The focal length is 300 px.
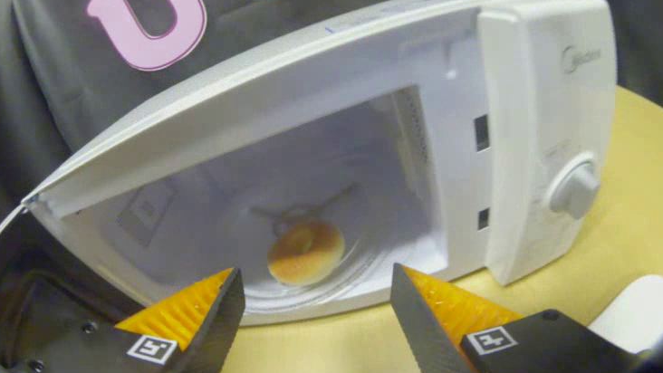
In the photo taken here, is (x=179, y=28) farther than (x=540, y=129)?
Yes

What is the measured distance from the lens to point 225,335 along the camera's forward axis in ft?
0.341

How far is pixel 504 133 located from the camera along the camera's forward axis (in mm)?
127

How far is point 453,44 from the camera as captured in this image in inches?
4.15

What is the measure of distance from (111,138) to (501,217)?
0.246m

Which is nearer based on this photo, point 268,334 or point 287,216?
point 268,334

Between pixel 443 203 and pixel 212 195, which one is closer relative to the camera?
pixel 443 203

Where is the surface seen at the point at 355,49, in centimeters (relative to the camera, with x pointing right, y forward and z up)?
(1.1, 10.6, 6.3)

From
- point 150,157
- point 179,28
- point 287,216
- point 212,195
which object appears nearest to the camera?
point 150,157

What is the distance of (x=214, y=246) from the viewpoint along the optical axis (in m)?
0.322

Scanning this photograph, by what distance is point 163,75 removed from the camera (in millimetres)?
510

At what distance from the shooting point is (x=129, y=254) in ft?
0.709

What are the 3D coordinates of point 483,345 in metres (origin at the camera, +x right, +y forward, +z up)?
(0.048, 0.069, -0.059)

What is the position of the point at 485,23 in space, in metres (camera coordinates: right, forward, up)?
(0.069, 0.092, 0.075)

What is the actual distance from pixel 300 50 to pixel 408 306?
139 mm

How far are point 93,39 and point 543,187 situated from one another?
827 millimetres

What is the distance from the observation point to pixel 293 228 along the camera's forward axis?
0.315 meters

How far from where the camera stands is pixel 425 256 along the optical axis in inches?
9.42

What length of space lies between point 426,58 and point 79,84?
81.1 cm

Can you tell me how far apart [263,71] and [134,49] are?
1.982ft

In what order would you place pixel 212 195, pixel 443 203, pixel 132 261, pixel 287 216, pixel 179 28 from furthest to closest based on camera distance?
pixel 179 28 → pixel 212 195 → pixel 287 216 → pixel 132 261 → pixel 443 203

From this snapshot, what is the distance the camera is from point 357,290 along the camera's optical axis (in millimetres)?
233

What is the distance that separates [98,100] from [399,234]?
0.756 metres
